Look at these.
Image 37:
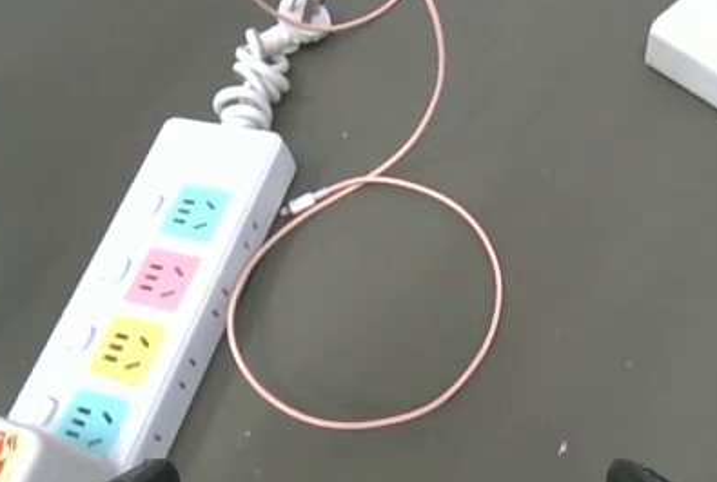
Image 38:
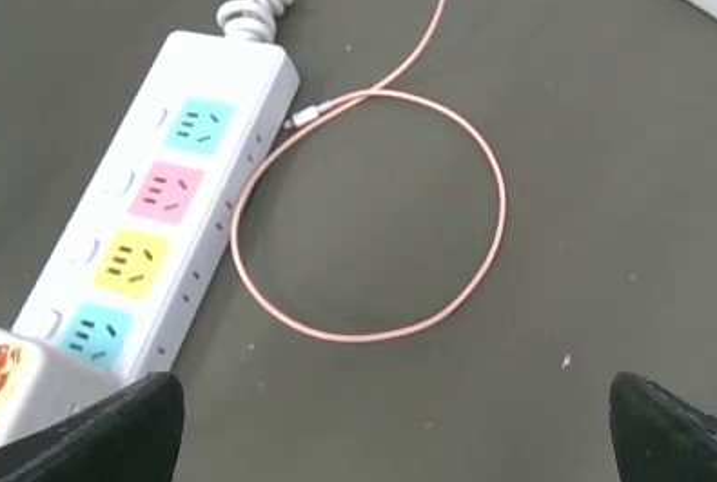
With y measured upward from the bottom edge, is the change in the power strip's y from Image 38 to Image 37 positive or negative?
negative
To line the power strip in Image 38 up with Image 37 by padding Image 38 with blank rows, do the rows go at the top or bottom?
top
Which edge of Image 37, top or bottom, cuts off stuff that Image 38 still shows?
bottom
